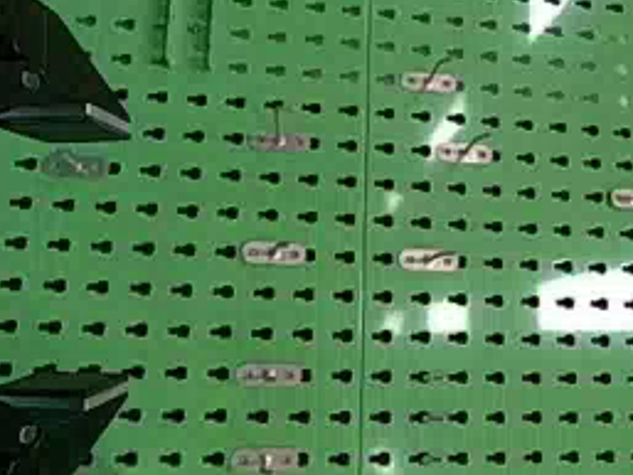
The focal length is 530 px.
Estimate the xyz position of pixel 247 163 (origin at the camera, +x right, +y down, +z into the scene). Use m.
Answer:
(-0.087, -0.095, 0.694)

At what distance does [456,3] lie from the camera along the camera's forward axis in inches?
29.80

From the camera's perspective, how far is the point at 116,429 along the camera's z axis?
628mm

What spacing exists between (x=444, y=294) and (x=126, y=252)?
1.312 feet

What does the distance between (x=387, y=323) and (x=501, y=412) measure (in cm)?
19.0

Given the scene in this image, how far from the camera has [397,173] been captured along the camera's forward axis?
2.309 feet

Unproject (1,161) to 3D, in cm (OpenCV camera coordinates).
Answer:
(-38.4, -9.3, 67.8)

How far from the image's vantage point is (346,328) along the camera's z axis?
66.0cm

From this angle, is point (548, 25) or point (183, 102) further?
point (548, 25)

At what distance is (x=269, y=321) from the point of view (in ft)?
2.16

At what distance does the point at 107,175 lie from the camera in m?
0.68

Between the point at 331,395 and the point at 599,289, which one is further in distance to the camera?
the point at 599,289

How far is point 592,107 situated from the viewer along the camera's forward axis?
738 millimetres

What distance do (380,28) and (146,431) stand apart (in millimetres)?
603

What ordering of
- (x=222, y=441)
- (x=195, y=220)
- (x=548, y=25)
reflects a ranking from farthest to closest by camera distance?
(x=548, y=25)
(x=195, y=220)
(x=222, y=441)

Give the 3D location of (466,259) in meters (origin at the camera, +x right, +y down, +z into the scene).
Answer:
(0.198, 0.029, 0.685)

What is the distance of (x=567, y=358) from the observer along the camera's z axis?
0.67 meters

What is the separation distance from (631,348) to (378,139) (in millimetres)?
441

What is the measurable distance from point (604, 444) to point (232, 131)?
630mm

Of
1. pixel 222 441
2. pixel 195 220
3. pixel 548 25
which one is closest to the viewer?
pixel 222 441

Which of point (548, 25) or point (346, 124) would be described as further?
point (548, 25)

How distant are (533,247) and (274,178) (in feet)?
1.17

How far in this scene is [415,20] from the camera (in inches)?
29.33
